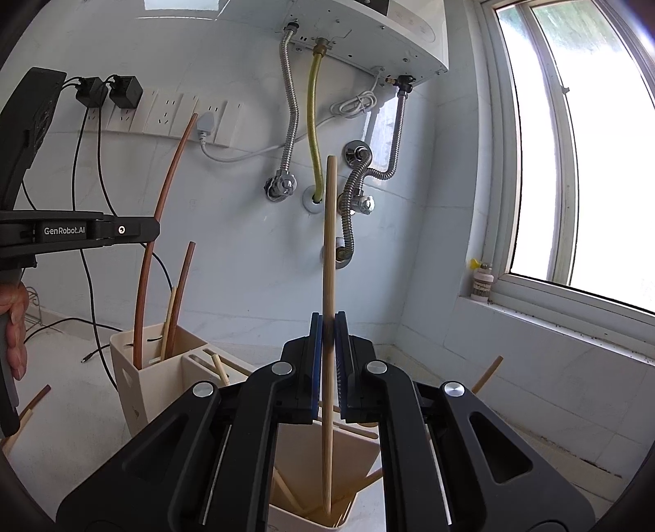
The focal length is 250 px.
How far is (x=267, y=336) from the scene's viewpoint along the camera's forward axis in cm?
47.7

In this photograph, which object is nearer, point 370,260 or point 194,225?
point 194,225

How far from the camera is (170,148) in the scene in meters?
0.34

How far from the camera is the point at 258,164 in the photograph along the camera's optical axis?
414 millimetres

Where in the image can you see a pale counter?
[71, 436]

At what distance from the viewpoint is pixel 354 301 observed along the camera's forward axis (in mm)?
544

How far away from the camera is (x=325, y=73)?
422mm

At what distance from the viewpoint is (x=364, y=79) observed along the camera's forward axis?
1.506 ft

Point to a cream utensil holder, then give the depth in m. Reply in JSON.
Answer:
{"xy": [132, 371], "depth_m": 0.122}

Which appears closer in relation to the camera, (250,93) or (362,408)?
(362,408)

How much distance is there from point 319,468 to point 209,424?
0.12 meters

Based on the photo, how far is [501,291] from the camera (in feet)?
1.41

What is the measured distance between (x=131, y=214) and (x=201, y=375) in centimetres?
34.9

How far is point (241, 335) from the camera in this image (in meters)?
0.45

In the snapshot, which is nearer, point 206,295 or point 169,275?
point 169,275

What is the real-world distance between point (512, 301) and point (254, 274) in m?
0.51

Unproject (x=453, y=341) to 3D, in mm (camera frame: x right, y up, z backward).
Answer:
(265, -172, -453)

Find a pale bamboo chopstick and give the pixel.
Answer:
[330, 254]

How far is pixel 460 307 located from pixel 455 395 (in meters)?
0.46

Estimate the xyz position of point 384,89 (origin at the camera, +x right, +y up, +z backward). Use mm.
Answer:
(137, 393, -481)
